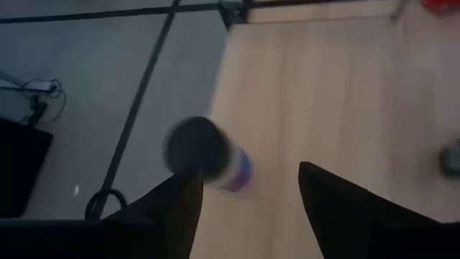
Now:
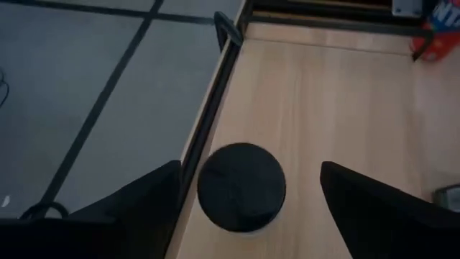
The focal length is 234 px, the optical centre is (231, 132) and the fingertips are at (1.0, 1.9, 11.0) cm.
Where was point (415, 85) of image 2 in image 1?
[392, 46]
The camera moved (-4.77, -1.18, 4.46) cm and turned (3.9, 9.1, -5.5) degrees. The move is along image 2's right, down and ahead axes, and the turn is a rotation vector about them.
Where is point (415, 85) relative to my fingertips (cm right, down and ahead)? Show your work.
Match in image 1: (392, 46)
Lens distortion: small
Without the rotation = (392, 46) rotated by (-3.9, -9.1, 5.5) degrees = (346, 83)
Shift in x = 346 - 415 = -69 px
Pixels from centre = 346 - 231 = 115 px
Depth = (focal length × move right - pixels from centre × move ahead) / shift = (234 × (-4.77) - 115 × 4.46) / (-69) = (-1116.18 - 512.9) / (-69) = -1629.08 / (-69) = 23.6 cm
Right of the camera ≈ 18.9 cm
Down from the camera ≈ -4.8 cm
From the fingertips = (right, down, depth) - fingertips = (18.9, -4.8, 23.6) - (1.0, 1.9, 11.0) = (17.9, -6.7, 12.6) cm
Would the fingertips close on that exact spot? no
